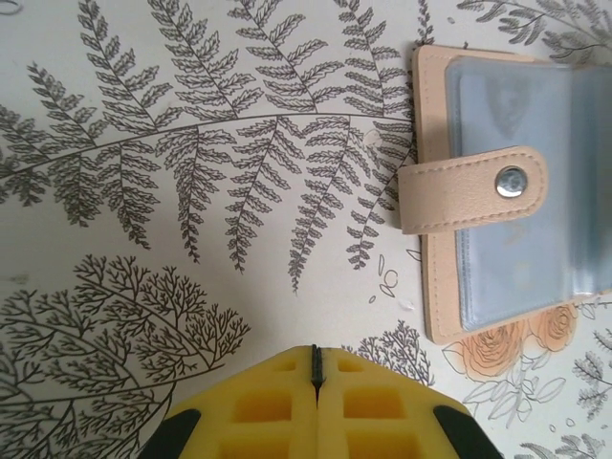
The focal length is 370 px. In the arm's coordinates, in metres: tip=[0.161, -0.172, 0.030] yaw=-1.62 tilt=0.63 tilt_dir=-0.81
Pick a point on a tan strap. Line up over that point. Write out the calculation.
Tan strap: pixel (447, 195)
Where the gripper would land: (286, 344)
Gap right in the image ≈ 0.044 m
Gap up in the image ≈ 0.044 m
Image right, in the arm's axes = (cos(yaw), sin(yaw)) = (cos(-1.62), sin(-1.62)) = (-0.049, -0.999)
Image up, in the arm's axes = (-sin(yaw), cos(yaw)) = (0.999, -0.049)
Move = gap right × image right + gap up × image up = 0.044 × (-0.049, -0.999) + 0.044 × (0.999, -0.049) = (0.042, -0.046) m
Goal = tip + move = (0.161, -0.172) + (0.042, -0.046) = (0.203, -0.218) m
Length of the move = √(0.042² + (-0.046)²) = 0.062 m
Lined up already (within 0.02 m)? 0.062 ≥ 0.02, so no
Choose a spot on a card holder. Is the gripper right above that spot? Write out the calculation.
Card holder: pixel (504, 195)
Where the gripper would land: (286, 344)
Gap right in the image ≈ 0.059 m
Gap up in the image ≈ 0.044 m
Image right, in the arm's axes = (cos(yaw), sin(yaw)) = (cos(-1.62), sin(-1.62)) = (-0.049, -0.999)
Image up, in the arm's axes = (-sin(yaw), cos(yaw)) = (0.999, -0.049)
Move = gap right × image right + gap up × image up = 0.059 × (-0.049, -0.999) + 0.044 × (0.999, -0.049) = (0.041, -0.061) m
Goal = tip + move = (0.161, -0.172) + (0.041, -0.061) = (0.202, -0.233) m
Length of the move = √(0.041² + (-0.061)²) = 0.073 m
Lined up (within 0.02 m)? 0.073 ≥ 0.02, so no
